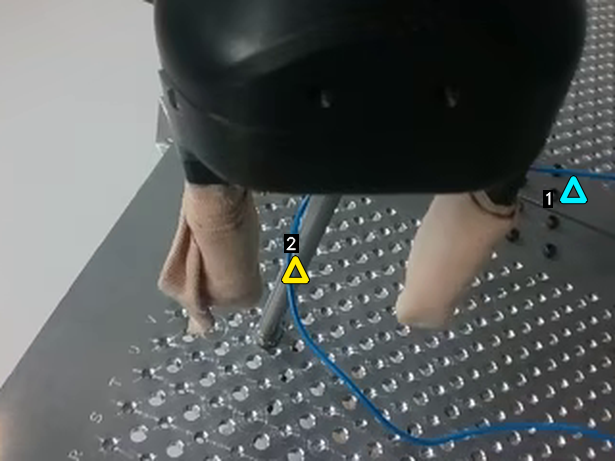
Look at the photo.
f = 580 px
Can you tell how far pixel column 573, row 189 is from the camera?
approx. 49.2 centimeters
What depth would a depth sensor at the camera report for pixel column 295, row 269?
approx. 27.9 centimeters
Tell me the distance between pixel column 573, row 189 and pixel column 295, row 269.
approx. 31.6 centimeters
